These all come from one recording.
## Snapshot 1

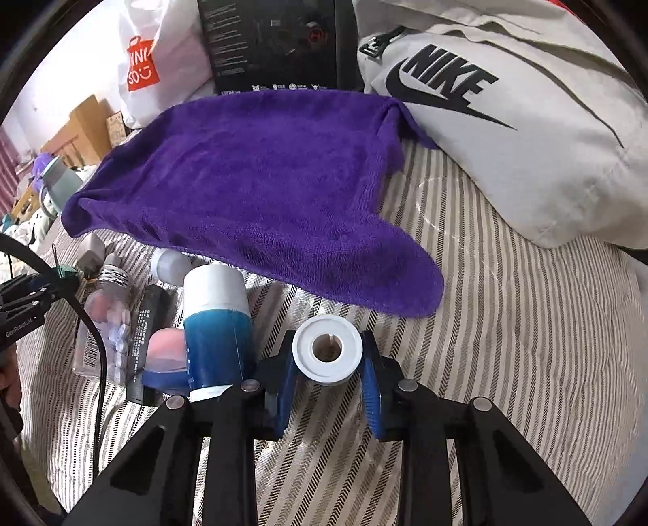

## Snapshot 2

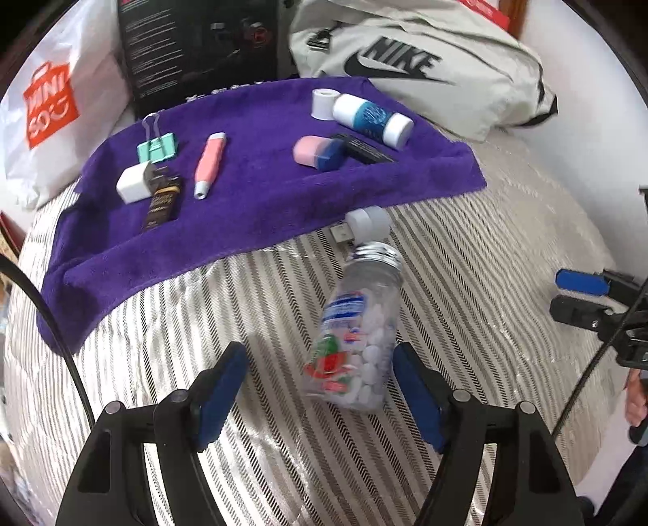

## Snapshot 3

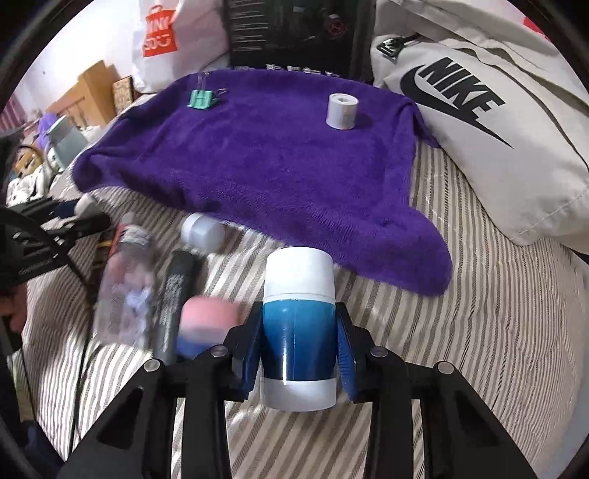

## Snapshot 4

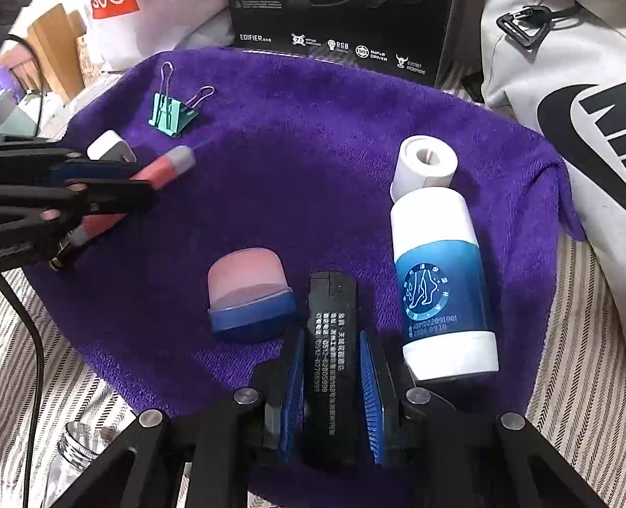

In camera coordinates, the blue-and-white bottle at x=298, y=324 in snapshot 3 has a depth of 8.6 cm.
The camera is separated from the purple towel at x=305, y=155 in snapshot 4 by 17.8 cm.
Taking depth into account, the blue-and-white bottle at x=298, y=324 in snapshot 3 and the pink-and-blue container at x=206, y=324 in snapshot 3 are 5.5 cm apart.
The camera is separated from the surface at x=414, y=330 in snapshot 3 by 12.1 cm.
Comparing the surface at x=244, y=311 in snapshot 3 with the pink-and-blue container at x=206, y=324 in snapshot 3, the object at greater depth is the surface at x=244, y=311 in snapshot 3.
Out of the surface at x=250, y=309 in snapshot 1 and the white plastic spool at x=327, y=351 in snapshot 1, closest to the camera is the white plastic spool at x=327, y=351 in snapshot 1.
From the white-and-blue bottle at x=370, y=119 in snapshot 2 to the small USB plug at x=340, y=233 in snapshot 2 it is 13.2 cm.
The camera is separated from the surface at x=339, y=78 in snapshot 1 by 25.3 cm.
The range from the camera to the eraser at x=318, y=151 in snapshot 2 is 16.9 cm.
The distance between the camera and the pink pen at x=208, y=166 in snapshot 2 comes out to 16.8 cm.
